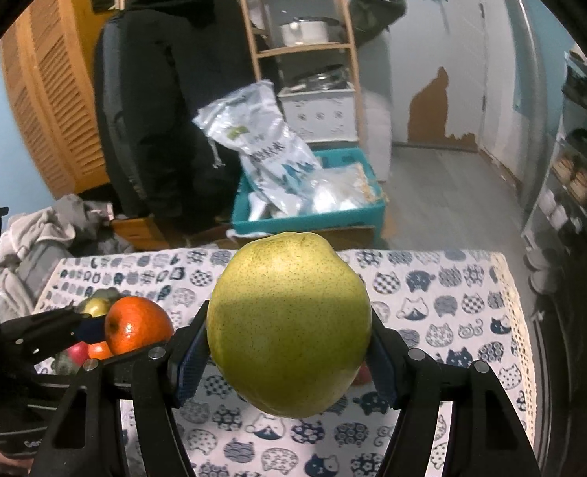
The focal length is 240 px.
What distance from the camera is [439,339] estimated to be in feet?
0.902

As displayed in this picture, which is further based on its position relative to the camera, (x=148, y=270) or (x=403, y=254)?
(x=148, y=270)

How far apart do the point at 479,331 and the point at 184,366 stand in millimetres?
370

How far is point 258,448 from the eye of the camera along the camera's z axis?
21.1cm

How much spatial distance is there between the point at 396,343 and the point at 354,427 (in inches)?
9.49

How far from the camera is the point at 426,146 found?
1401 mm

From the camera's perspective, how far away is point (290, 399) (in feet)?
0.232

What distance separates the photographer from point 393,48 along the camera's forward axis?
0.987m

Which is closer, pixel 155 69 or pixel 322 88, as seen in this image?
pixel 155 69

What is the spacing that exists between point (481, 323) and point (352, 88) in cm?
65.0

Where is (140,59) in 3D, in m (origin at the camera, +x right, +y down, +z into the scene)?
(-0.382, -0.461, 0.395)

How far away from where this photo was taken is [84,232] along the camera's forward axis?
2.403ft

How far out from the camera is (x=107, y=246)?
868 millimetres

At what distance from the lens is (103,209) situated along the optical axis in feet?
2.885

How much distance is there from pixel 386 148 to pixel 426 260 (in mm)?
845

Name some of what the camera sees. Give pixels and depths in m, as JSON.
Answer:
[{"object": "green pear", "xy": [289, 324], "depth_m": 0.070}]

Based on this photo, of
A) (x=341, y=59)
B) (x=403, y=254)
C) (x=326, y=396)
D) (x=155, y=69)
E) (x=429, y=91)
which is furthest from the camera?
(x=429, y=91)

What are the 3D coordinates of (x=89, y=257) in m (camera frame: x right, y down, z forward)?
(-0.569, 0.050, 0.500)
